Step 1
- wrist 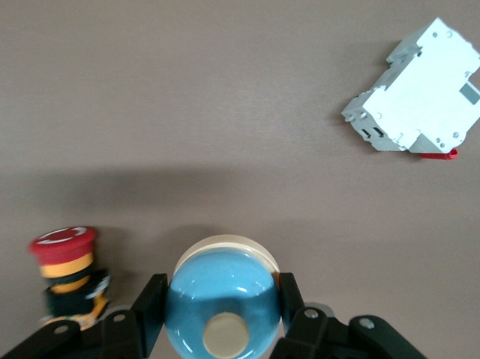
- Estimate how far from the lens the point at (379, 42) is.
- 8.4 inches
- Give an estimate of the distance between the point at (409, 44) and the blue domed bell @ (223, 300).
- 7.7 inches
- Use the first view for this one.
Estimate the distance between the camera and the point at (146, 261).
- 8.6 inches
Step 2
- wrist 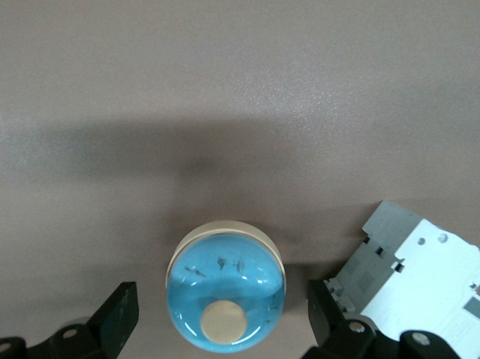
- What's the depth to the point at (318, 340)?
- 5.0 inches
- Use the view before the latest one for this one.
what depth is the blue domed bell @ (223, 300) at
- 4.9 inches
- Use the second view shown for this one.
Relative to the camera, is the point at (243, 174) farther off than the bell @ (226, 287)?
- yep
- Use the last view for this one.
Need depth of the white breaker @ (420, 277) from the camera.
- 4.9 inches
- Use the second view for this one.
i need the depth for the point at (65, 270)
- 6.3 inches
